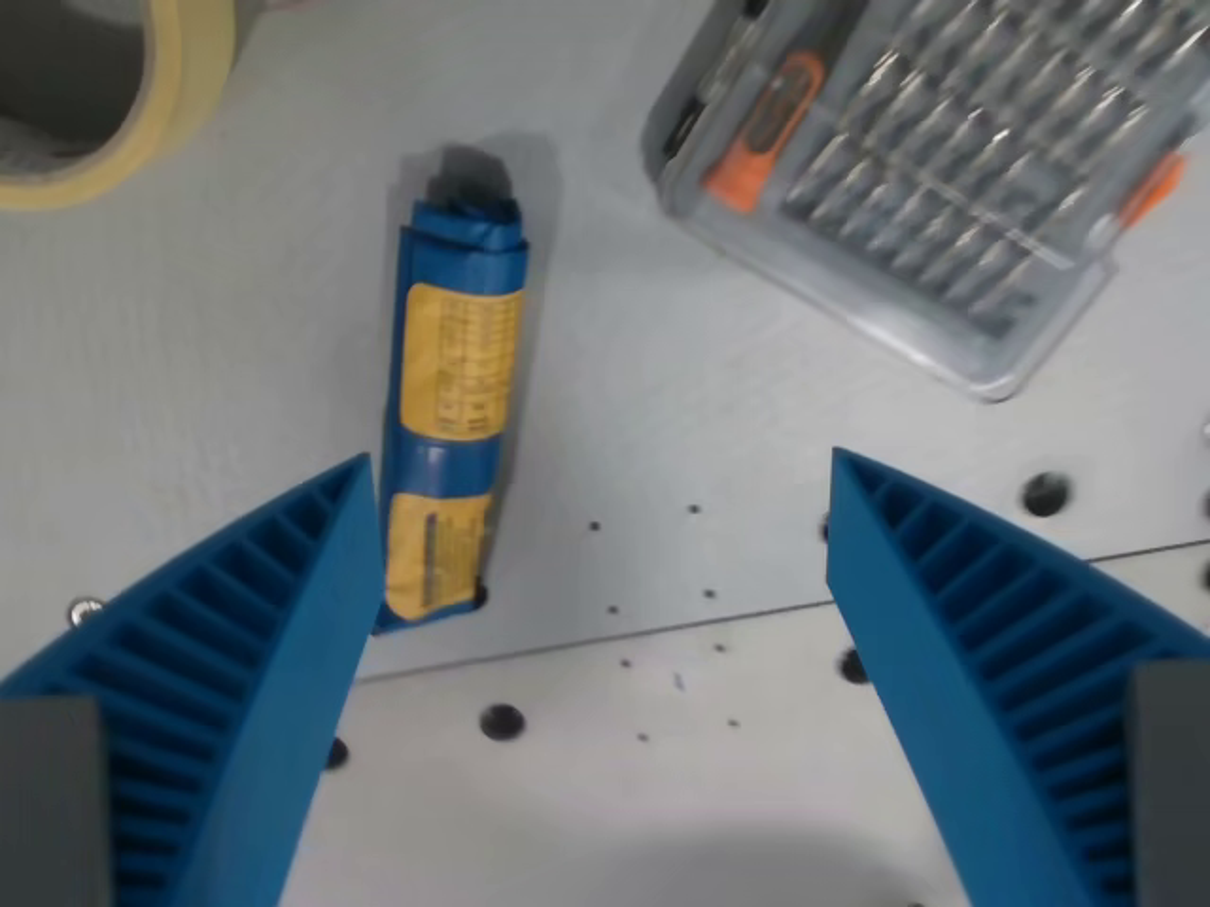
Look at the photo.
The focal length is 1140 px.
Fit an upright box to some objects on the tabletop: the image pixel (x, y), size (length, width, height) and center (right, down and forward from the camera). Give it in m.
- blue battery pack: [462, 265]; [0.146, 0.038, 0.031]; [-0.051, -0.012, 0.372] m

